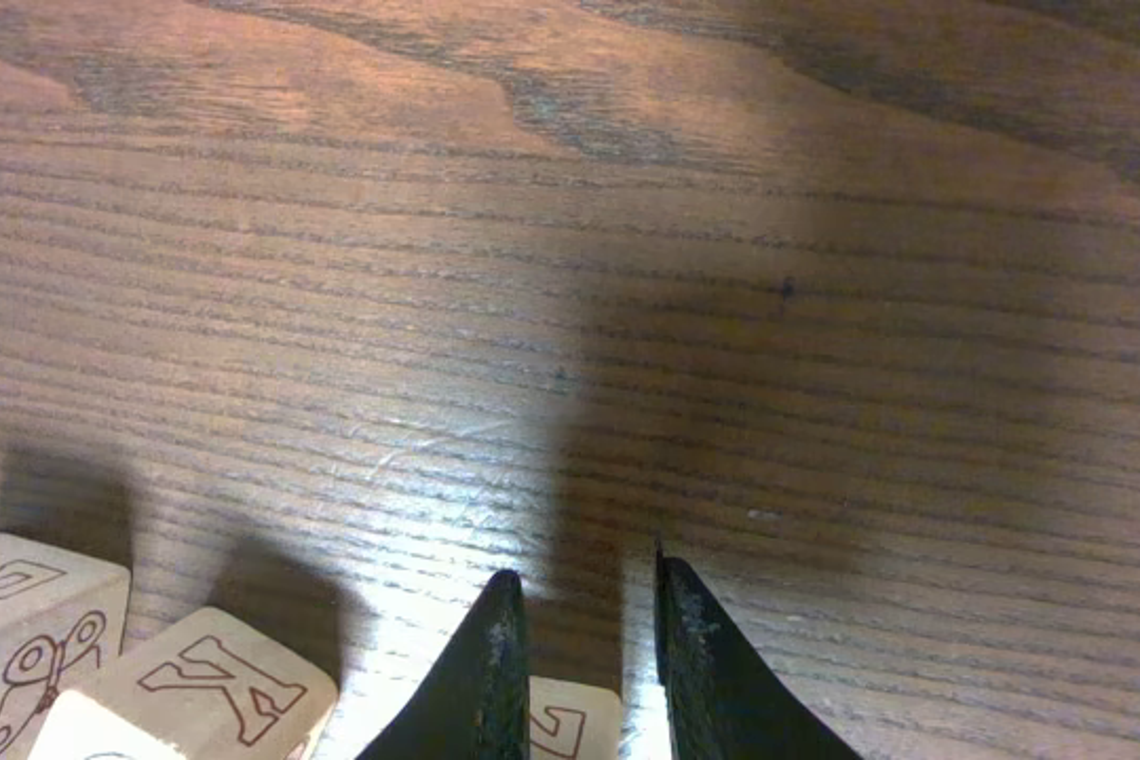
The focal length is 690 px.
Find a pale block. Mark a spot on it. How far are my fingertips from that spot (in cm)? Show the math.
Where the fingertips would meet: at (571, 628), depth ≈ 9.5 cm
Pale block: at (212, 695), depth ≈ 10.3 cm
Ahead = object depth - fingertip depth = 10.3 - 9.5 = 0.8 cm
Right of the fingertips ≈ -5.5 cm
Down from the fingertips ≈ 1.4 cm
Total distance = √(ahead² + right² + down²) = √(0.8² + (-5.5)² + 1.4²) = 5.7 cm
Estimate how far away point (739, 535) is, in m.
0.11
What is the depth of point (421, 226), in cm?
11.4
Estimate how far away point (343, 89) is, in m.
0.11
